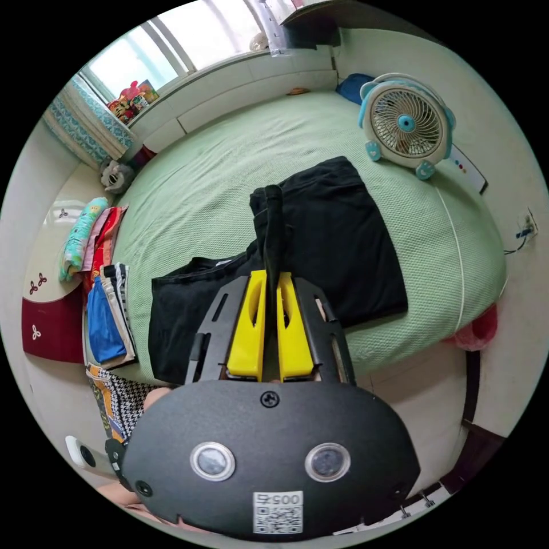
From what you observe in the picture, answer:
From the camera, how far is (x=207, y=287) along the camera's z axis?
0.35m

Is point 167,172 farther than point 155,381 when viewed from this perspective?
Yes

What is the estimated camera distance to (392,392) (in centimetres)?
54.2

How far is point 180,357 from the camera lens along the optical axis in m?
0.34

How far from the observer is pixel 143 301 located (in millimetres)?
438

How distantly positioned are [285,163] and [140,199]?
89.6cm

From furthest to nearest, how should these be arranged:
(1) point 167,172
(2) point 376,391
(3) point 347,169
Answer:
(1) point 167,172 → (2) point 376,391 → (3) point 347,169

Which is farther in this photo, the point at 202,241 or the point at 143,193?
the point at 143,193

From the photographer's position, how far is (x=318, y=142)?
1.427 feet

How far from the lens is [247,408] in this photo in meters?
0.04

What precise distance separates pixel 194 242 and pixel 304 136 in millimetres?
560

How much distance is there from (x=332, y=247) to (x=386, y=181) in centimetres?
29.0

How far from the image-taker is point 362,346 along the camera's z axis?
0.870ft

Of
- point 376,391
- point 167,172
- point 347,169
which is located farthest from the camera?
point 167,172

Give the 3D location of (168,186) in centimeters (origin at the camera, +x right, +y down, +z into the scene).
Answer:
(-53.6, -45.7, 61.6)

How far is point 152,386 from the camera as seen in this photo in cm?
39.0

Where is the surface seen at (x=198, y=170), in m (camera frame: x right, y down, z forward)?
(-0.352, -0.486, 0.581)

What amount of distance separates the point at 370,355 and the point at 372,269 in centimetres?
17.2

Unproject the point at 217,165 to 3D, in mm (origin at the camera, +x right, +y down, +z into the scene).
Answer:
(-248, -471, 549)

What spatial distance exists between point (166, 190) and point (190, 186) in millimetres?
197

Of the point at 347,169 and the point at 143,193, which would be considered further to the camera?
the point at 143,193

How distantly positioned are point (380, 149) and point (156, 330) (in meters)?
0.84

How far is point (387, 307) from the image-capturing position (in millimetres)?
249
